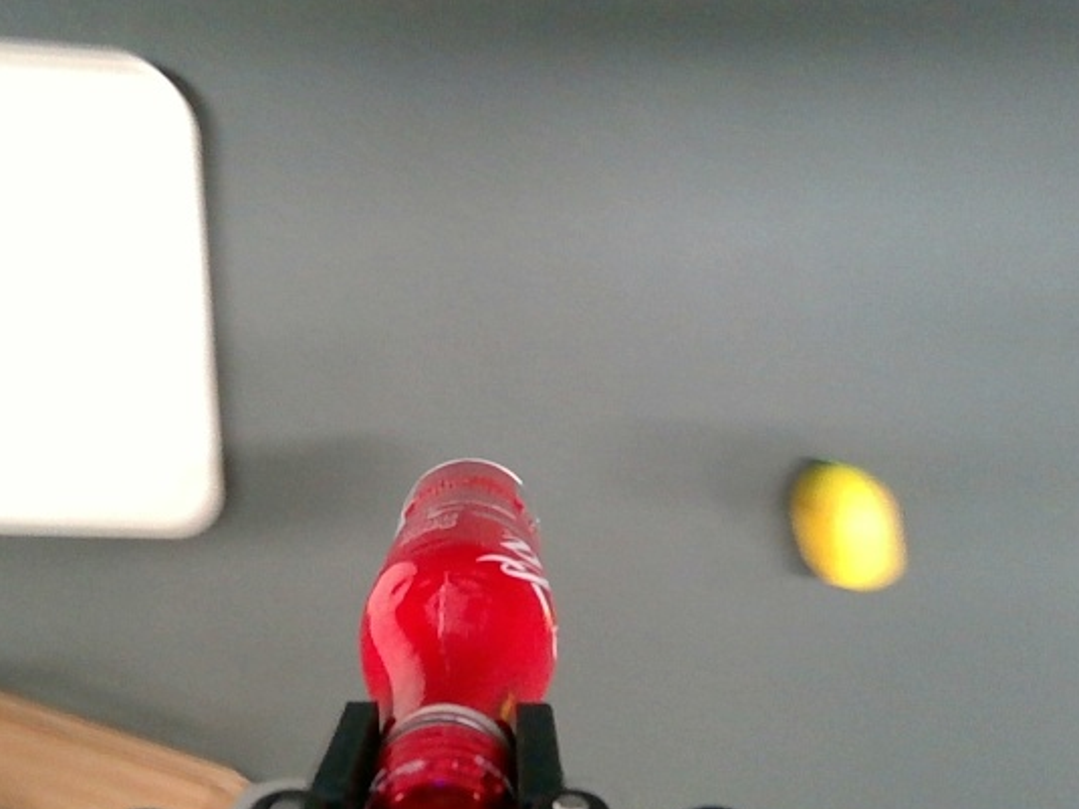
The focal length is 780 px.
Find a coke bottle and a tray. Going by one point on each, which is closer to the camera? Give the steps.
Coke bottle: pixel (458, 612), depth ≈ 16.1 cm
Tray: pixel (15, 279), depth ≈ 42.1 cm
Depths: 16.1 < 42.1
Closer: coke bottle
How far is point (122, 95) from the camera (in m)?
0.393
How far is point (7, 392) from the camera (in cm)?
44.2
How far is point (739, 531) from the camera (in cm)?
51.5
